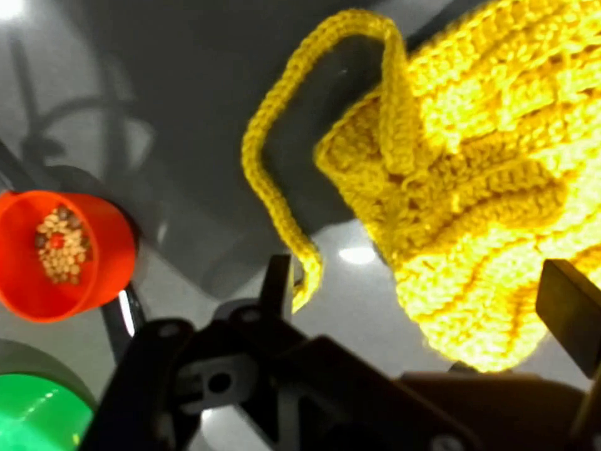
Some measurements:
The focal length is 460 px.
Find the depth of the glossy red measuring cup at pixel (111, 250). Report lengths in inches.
The camera is 9.0 in from the glossy red measuring cup at pixel (111, 250).
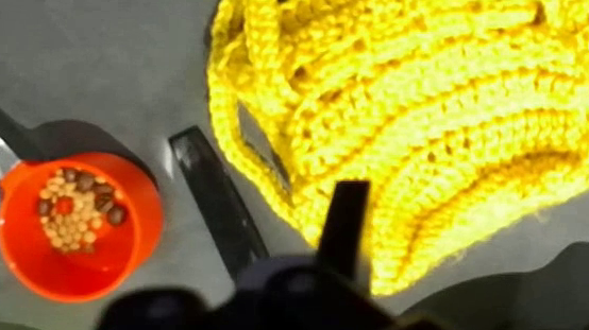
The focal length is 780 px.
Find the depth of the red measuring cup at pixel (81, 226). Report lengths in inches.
The camera is 15.4 in from the red measuring cup at pixel (81, 226).
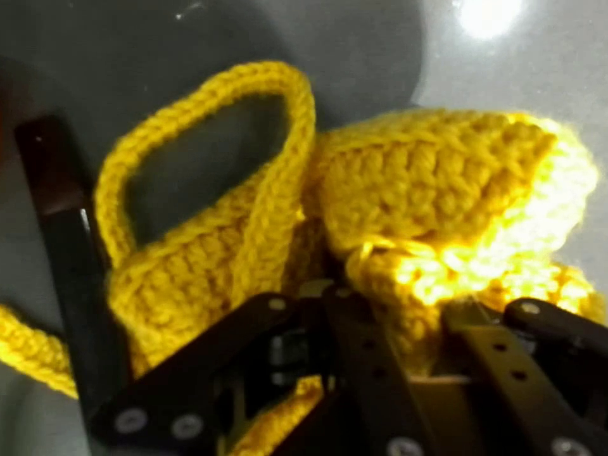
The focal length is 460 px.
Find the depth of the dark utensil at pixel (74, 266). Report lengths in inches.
The camera is 6.4 in from the dark utensil at pixel (74, 266).
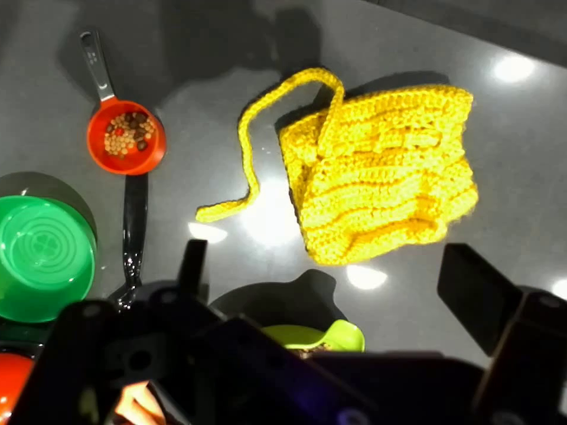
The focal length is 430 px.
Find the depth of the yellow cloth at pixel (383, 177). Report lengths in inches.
The camera is 15.1 in from the yellow cloth at pixel (383, 177).
